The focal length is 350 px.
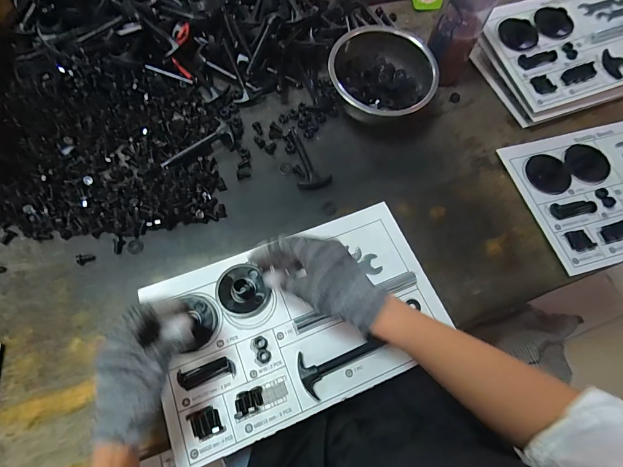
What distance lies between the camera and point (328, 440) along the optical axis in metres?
0.422

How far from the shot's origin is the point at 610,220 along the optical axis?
530 mm

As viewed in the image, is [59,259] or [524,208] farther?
[524,208]

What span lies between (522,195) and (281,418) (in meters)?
0.484

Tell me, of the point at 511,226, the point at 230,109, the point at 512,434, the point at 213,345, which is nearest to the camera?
the point at 512,434

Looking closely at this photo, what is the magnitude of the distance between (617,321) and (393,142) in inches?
50.30

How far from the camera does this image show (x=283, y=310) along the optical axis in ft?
1.503

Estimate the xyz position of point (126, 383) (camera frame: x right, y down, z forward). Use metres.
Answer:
(-0.166, 0.135, 0.311)

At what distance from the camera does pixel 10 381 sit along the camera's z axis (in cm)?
41.4

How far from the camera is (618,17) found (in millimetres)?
640

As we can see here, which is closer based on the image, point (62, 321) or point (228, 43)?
point (62, 321)

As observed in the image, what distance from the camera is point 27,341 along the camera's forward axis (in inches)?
17.00

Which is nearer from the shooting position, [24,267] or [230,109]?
[24,267]

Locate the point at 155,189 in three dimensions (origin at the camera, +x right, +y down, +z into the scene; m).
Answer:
(-0.229, -0.065, 0.508)

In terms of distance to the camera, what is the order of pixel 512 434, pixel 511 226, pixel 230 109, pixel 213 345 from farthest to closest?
1. pixel 230 109
2. pixel 511 226
3. pixel 213 345
4. pixel 512 434

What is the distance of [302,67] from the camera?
2.031ft

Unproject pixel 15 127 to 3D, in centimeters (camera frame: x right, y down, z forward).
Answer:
(-45.9, -16.4, 53.4)

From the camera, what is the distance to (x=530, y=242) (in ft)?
1.699

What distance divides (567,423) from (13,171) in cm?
73.1

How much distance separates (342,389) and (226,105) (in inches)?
18.91

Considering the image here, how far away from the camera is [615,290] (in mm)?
1299

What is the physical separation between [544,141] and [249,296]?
1.772 ft

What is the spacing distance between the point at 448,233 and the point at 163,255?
41.9 centimetres
